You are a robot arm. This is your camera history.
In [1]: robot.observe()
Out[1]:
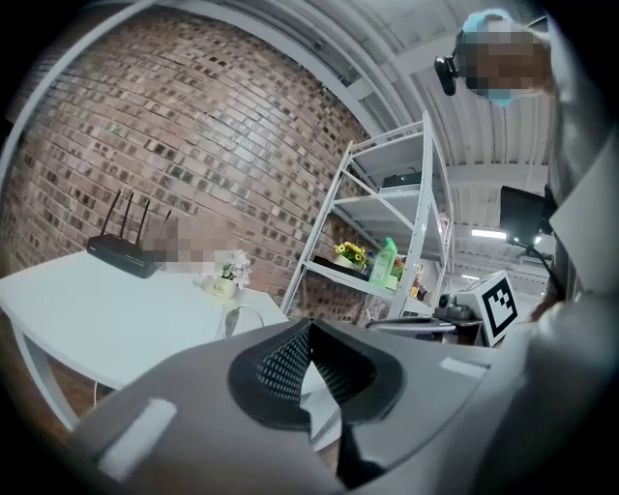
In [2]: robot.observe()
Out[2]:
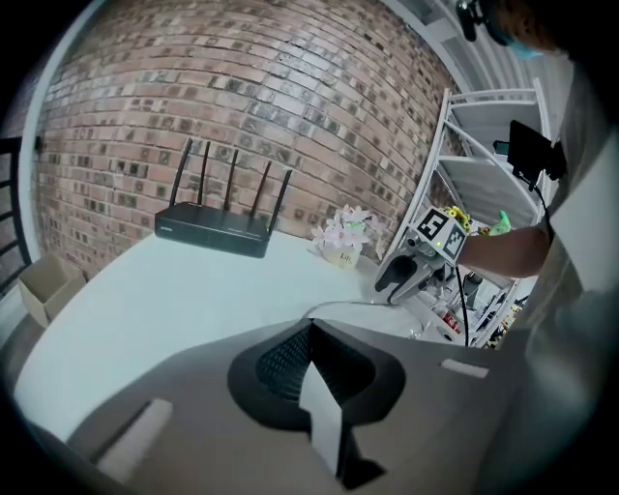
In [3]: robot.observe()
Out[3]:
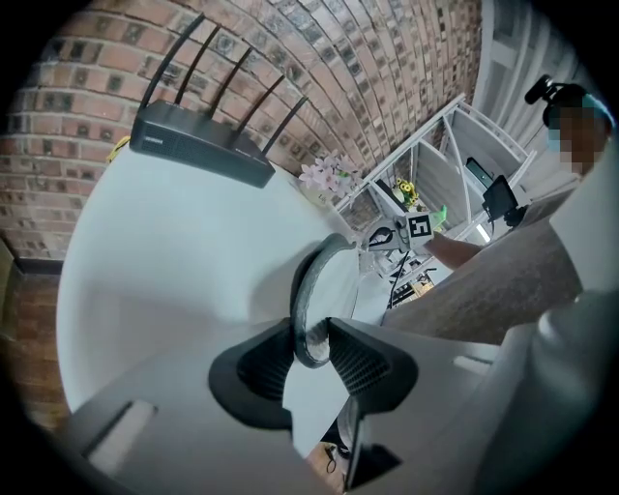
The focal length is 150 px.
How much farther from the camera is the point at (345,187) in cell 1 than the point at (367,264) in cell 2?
17.4 inches
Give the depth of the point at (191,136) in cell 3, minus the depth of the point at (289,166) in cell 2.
-13.6 inches
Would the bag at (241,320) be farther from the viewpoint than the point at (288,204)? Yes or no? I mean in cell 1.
No
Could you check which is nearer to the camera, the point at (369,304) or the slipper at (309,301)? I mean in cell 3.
The slipper at (309,301)
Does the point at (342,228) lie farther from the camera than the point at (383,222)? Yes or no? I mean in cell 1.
Yes
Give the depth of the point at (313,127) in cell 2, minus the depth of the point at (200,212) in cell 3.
11.8 inches
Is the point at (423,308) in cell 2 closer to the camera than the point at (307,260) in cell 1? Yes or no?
Yes
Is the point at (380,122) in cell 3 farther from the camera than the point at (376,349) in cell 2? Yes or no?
Yes
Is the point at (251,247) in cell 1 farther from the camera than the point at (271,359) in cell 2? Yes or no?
Yes
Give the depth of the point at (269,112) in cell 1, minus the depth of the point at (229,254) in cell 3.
20.9 inches
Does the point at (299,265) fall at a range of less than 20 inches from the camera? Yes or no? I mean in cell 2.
Yes
